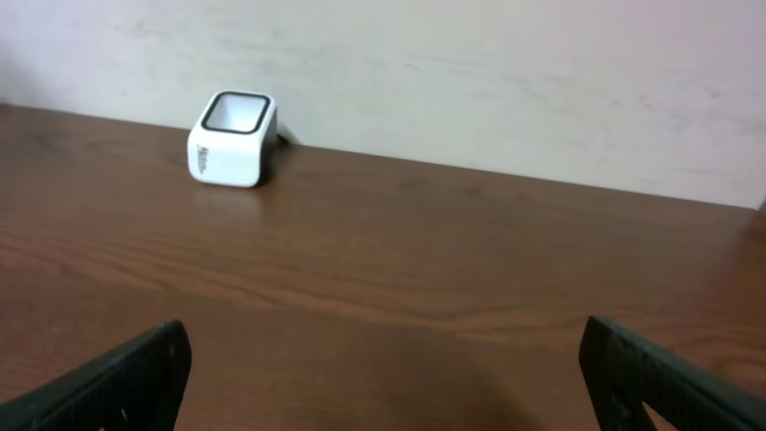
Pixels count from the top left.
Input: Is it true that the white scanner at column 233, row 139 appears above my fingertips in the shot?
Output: Yes.
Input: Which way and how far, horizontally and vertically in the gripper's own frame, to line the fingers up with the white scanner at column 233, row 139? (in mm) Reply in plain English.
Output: The gripper should go 174 mm left and 39 mm down.
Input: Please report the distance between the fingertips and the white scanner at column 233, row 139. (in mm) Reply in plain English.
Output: 419 mm in a straight line.
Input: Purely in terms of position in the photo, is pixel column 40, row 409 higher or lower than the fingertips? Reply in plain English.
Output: In the photo, pixel column 40, row 409 appears lower than the fingertips.
